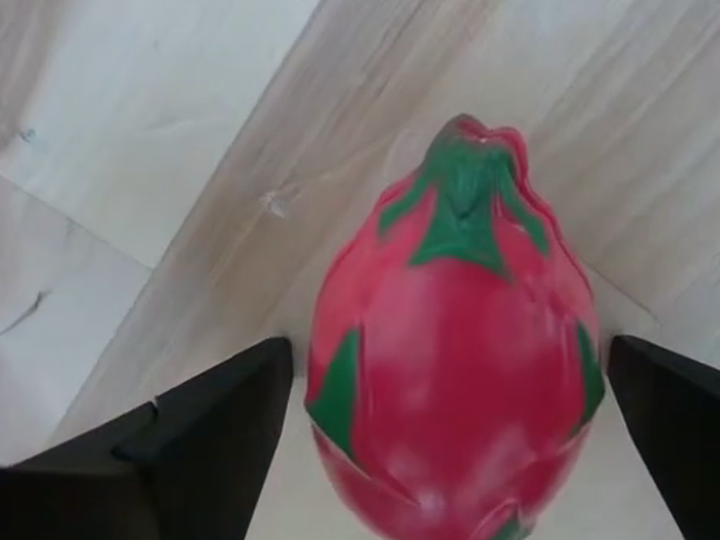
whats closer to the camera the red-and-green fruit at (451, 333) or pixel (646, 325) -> The red-and-green fruit at (451, 333).
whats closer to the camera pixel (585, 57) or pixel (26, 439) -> Pixel (585, 57).
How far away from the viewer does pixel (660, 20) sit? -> 8.8 cm.
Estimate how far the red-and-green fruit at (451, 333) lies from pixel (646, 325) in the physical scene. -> 6.8 cm.
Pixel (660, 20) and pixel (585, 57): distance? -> 1.5 cm.
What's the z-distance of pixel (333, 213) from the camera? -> 10.4 cm.
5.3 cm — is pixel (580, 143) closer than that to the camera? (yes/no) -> No.
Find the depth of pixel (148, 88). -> 10.1 cm.
